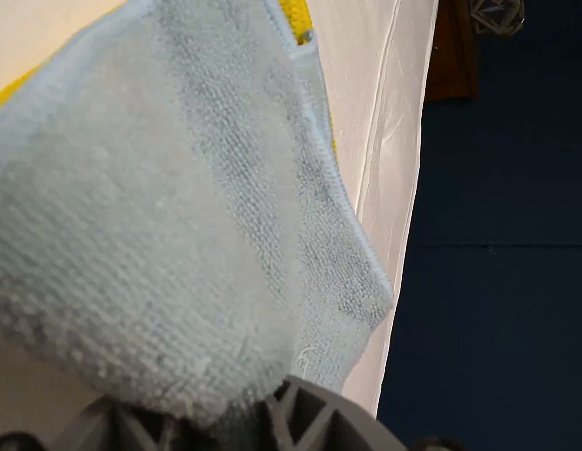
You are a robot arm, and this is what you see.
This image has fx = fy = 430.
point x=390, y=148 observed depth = 20.4 in.
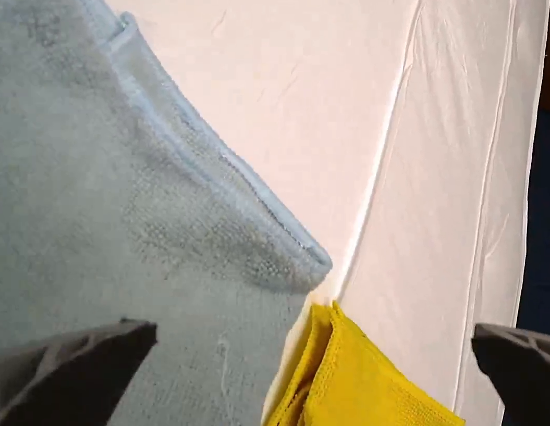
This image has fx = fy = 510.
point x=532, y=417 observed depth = 3.4 in.
